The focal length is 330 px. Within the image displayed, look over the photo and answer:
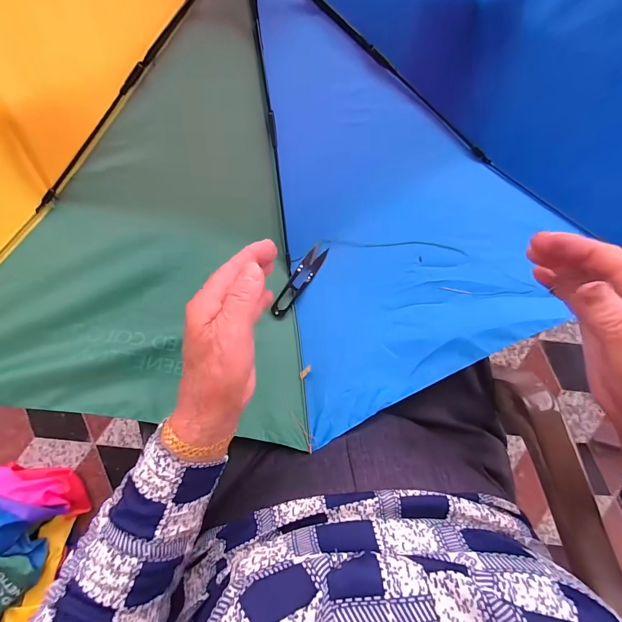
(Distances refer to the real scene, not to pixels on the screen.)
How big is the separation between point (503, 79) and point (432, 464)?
39.8cm

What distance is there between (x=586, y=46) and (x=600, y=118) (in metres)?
0.068

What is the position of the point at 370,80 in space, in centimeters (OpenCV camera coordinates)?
(6.5, -25.1, 35.8)

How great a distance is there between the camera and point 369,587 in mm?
179

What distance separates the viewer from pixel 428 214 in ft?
1.283

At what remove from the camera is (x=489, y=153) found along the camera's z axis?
0.376 metres

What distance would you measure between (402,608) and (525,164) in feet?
1.371

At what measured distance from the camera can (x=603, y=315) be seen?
19.9cm

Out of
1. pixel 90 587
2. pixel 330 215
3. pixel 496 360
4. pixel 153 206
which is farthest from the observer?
pixel 496 360

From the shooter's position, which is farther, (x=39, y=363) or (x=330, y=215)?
(x=330, y=215)

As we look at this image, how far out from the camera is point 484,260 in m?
0.360

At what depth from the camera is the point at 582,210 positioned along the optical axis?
34.6 centimetres

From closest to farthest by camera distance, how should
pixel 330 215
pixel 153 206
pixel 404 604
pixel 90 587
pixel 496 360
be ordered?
1. pixel 404 604
2. pixel 90 587
3. pixel 153 206
4. pixel 330 215
5. pixel 496 360

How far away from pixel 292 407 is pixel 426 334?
0.168 m

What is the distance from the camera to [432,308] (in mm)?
371

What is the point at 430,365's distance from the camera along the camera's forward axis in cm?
35.1

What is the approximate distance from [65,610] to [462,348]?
37.4cm

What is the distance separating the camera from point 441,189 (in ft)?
1.261

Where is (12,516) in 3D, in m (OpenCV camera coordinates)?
(-0.593, 0.408, 0.654)

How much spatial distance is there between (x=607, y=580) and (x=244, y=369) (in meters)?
0.373

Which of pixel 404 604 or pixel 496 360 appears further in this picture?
pixel 496 360

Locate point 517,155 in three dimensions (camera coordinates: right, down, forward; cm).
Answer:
(23.0, -17.3, 36.7)

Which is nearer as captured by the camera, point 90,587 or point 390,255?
point 90,587
